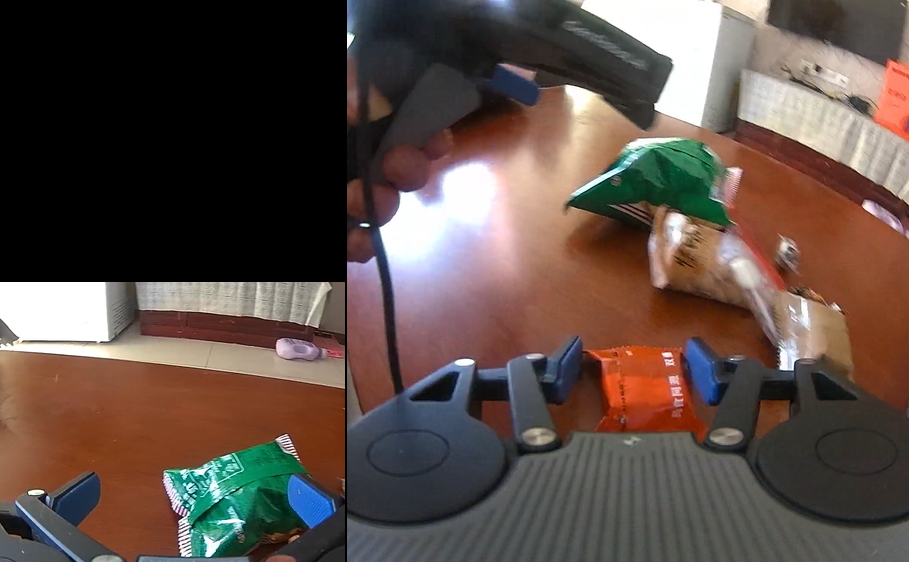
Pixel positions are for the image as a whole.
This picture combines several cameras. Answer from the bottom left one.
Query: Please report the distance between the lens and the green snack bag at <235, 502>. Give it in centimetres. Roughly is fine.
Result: 19
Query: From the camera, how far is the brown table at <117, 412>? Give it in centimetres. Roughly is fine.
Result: 39
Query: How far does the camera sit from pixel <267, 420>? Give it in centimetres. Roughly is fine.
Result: 37
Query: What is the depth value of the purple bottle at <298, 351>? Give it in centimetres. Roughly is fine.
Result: 162
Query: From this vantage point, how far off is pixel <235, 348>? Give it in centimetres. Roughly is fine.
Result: 181
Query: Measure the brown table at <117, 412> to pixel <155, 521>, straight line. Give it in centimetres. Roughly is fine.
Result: 18
